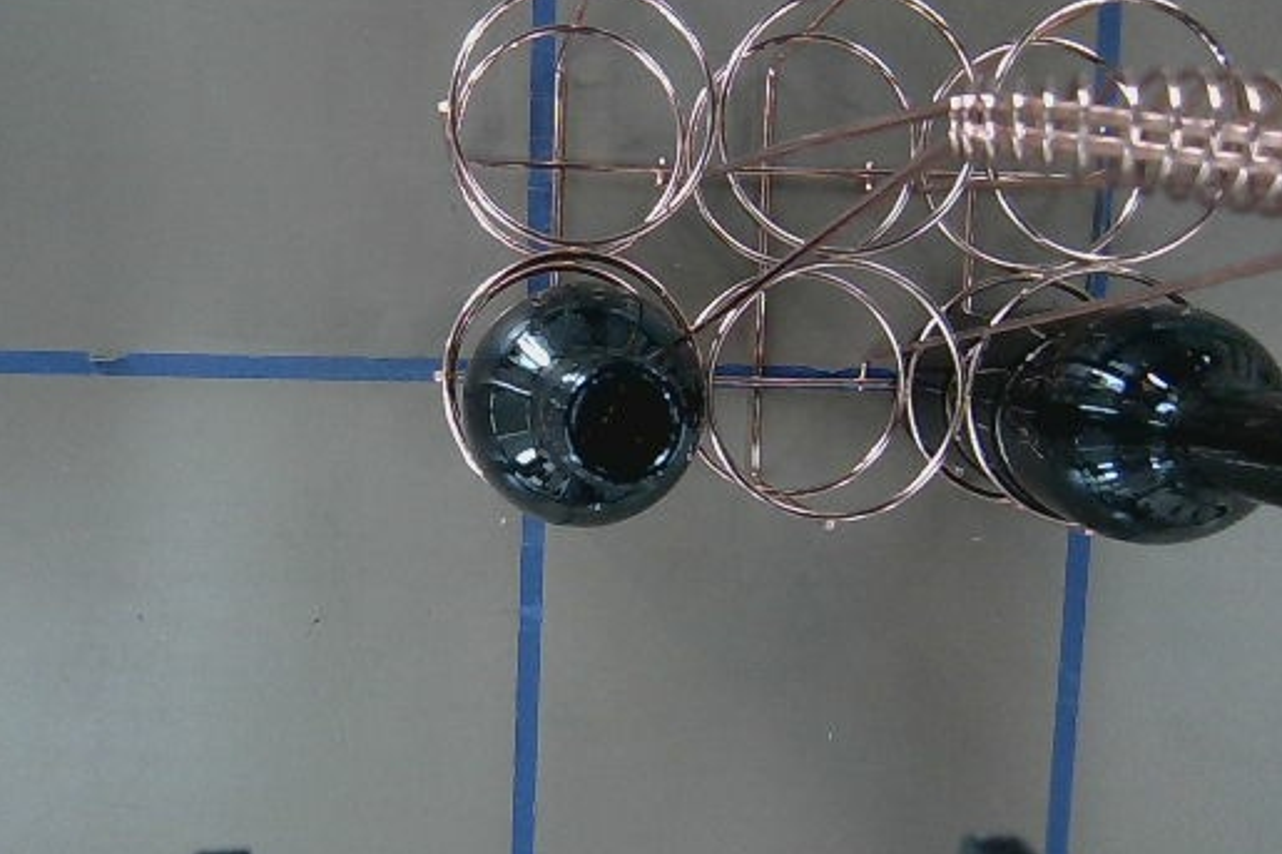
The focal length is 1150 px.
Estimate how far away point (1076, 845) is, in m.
0.512
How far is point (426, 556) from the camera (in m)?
0.496
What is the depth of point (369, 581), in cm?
49.6
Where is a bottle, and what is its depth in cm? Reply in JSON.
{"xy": [583, 382], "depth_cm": 23.7}
